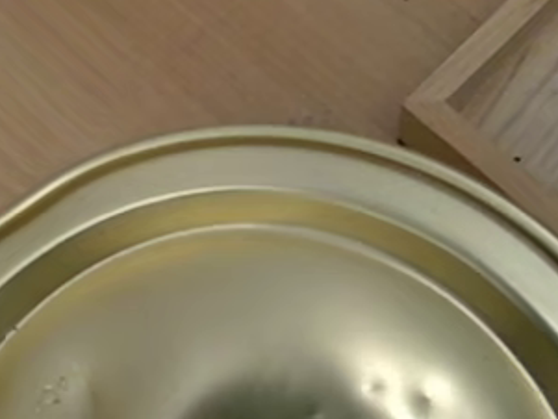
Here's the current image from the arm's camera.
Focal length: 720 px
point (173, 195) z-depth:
14.5 cm
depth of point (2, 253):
14.7 cm
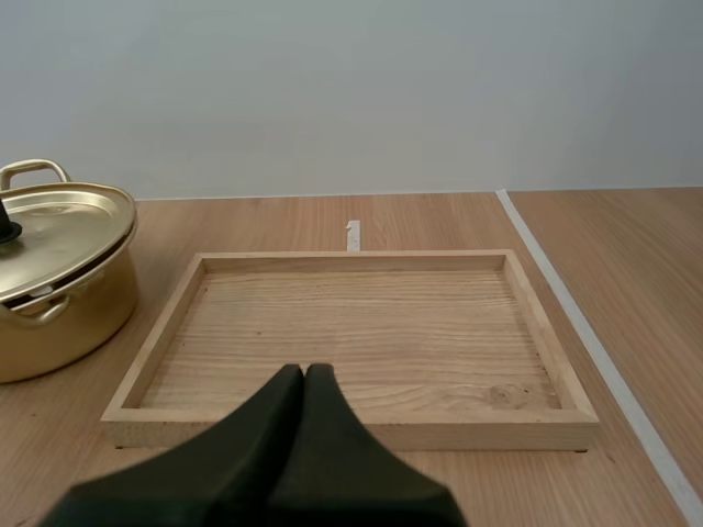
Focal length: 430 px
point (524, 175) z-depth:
46.5 cm
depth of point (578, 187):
47.3 cm
